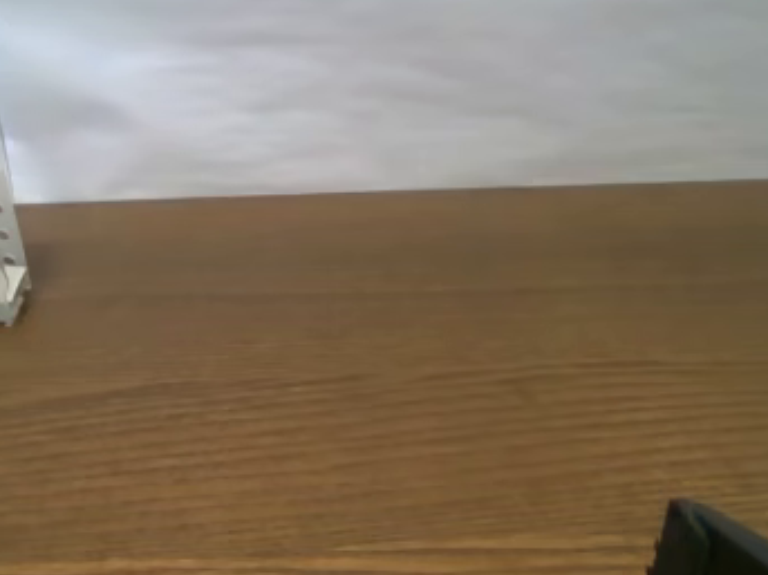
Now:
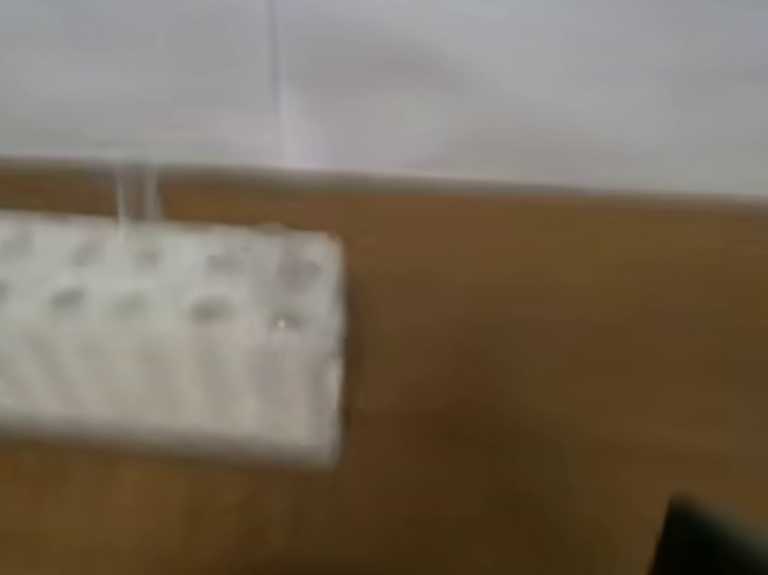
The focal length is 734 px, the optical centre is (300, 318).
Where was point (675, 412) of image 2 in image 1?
[258, 280]
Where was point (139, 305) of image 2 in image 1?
out of view
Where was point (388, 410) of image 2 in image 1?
[61, 296]
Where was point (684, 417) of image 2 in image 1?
[263, 281]
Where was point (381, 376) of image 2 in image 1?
[61, 283]
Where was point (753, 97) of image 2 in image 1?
[307, 117]
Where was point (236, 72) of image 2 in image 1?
out of view
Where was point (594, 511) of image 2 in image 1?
[191, 324]
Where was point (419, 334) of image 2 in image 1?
[94, 263]
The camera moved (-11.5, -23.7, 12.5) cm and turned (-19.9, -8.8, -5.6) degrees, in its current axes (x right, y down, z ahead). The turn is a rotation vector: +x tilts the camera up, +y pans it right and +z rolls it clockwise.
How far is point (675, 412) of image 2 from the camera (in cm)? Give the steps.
Match in image 1: (258, 280)
Lens distortion: small
Corrected for the turn = (258, 280) rotated by (19.9, 8.8, 5.6) degrees = (391, 9)
Shift in y = 9 - 412 = -403 px
Pixels from centre = 9 - 318 = -309 px
Depth = (focal length × move down - pixels from centre × move ahead) / shift = (734 × (-23.7) - (-309) × 12.5) / (-403) = (-17395.8 - (-3862.5)) / (-403) = -13533.3 / (-403) = 33.6 cm
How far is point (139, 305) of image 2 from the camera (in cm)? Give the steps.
Match in image 1: out of view, so can't triangulate
Depth ≈ 27.7 cm
